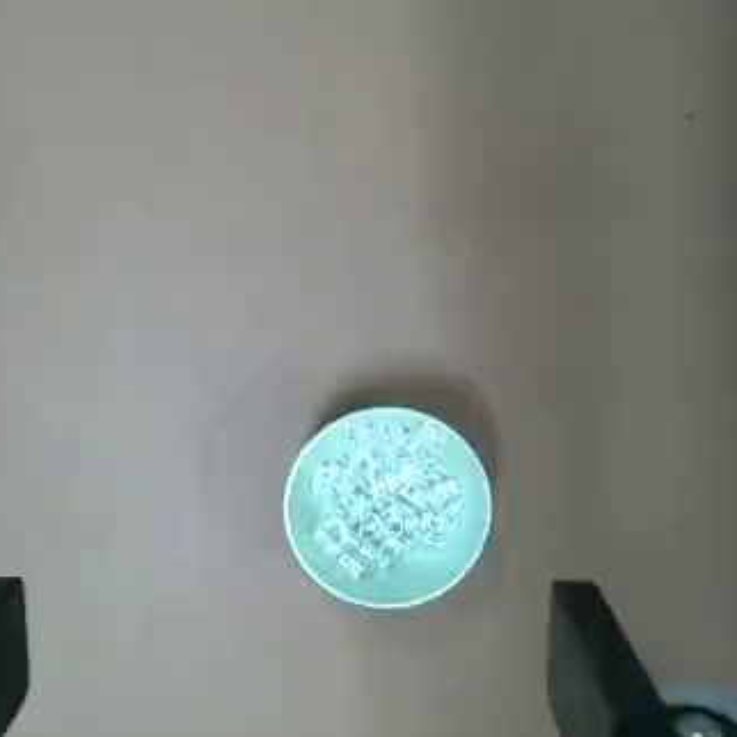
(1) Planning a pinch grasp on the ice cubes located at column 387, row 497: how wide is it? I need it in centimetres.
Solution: ~9.7 cm.
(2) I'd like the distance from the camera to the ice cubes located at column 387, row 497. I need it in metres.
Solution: ~0.611 m.
